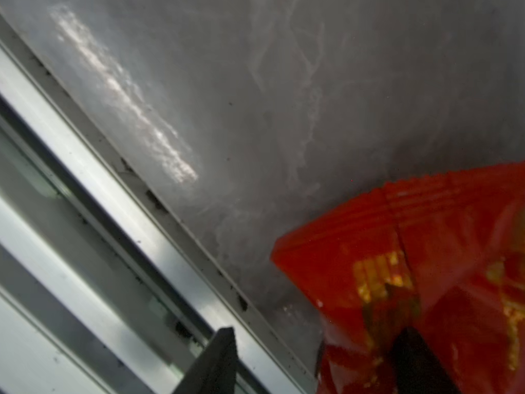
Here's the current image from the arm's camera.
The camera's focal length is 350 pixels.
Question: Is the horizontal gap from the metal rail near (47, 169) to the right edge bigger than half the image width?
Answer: yes

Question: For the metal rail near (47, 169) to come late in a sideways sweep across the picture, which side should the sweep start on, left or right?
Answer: right

